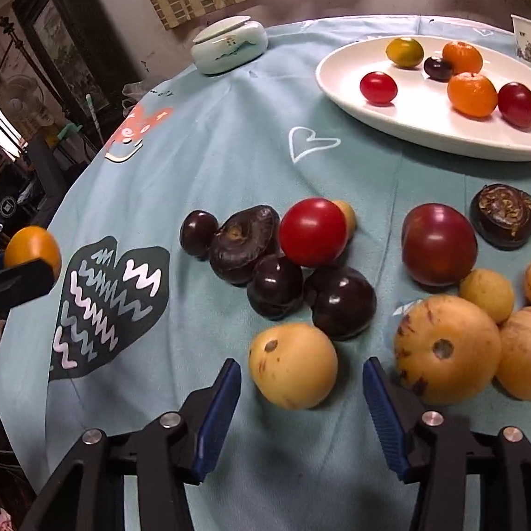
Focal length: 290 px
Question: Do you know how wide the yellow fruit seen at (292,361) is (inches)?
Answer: Looks like 1.4 in.

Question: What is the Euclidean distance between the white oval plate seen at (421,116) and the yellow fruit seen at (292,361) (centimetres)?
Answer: My estimate is 21.2 cm.

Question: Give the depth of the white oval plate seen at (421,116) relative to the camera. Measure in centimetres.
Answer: It's 18.5 cm away.

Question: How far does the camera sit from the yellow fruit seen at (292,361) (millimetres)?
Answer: 104 mm from the camera.

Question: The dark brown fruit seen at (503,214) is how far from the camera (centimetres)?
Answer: The depth is 11.9 cm.

